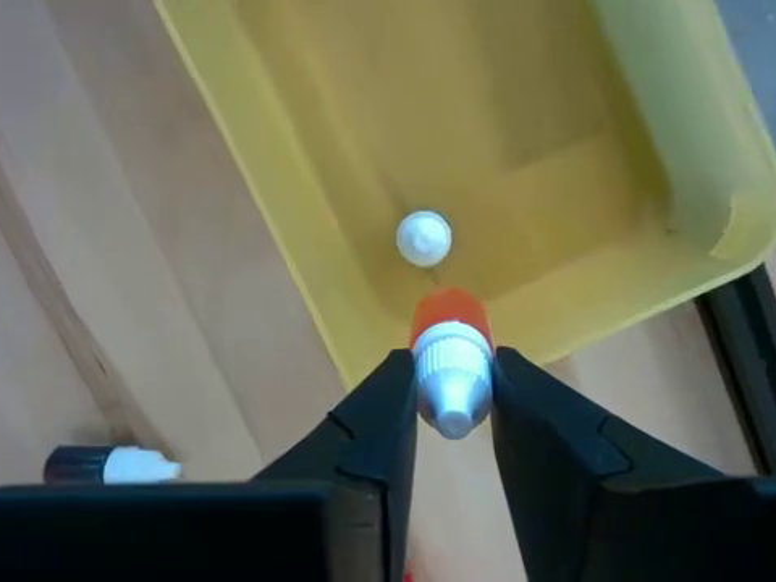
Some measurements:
Trimming the image from the bottom edge upward, which of the orange-and-white bottle at [450, 359] or the white-capped bottle at [422, 240] stays visible longer?
the white-capped bottle
If a second camera were placed far out along the first camera's view direction, facing back at it, which object would it see as closer, the white-capped bottle at [422, 240] or the orange-and-white bottle at [450, 359]?
the white-capped bottle
If the image were mistakenly rotated a full 360 degrees, which side of centre would the yellow tray at [577, 178] land on, right or left?
right
